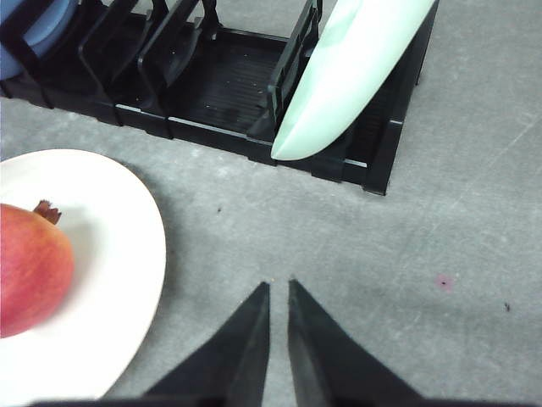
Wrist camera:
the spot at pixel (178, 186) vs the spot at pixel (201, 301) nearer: spot at pixel (201, 301)
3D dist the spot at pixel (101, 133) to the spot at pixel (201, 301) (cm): 17.5
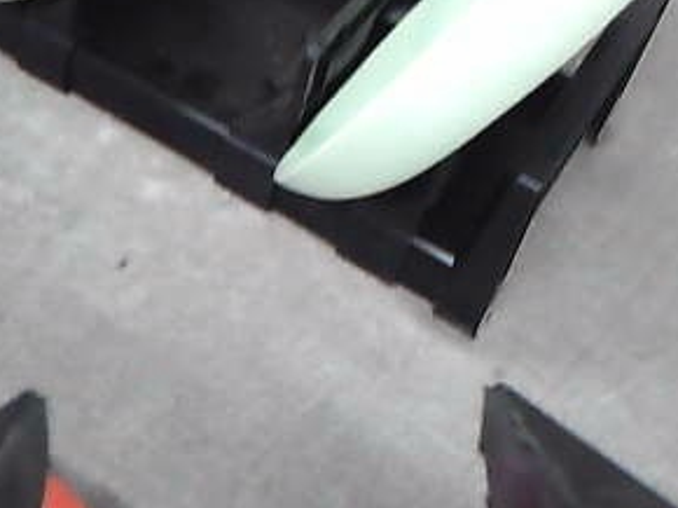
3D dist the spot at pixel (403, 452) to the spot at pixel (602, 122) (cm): 15.7
